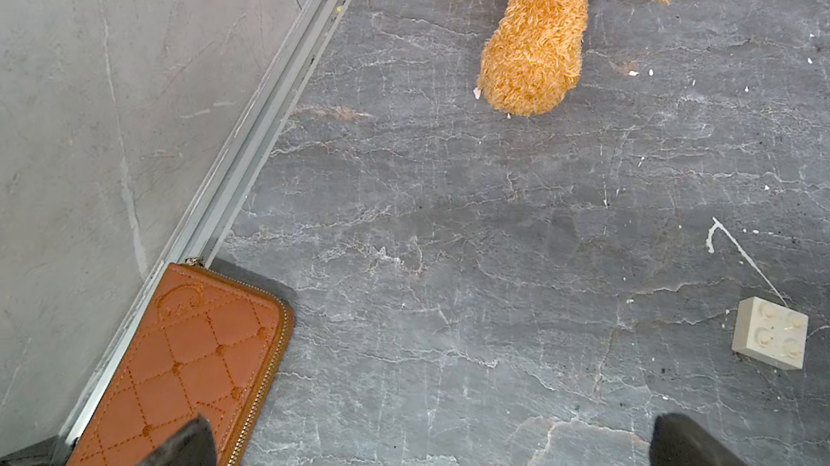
**Question:** How far does the white square brick at [769, 336] lie from the point of view of this shot? Measure in centimetres. Answer in JSON.
**Answer:** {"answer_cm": 27.4}

**Question:** How much further along its pointing direction must the tool tip go to reach the level of the brown wallet at [215, 328]? Measure in centimetres. Answer in JSON.
**Answer:** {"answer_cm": 16.8}

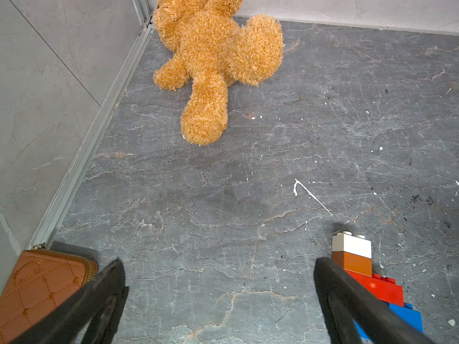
**Question:** How far does the brown quilted wallet at [48, 275] lie from the point of view of this shot? Measure in centimetres. Answer in JSON.
**Answer:** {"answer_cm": 24.1}

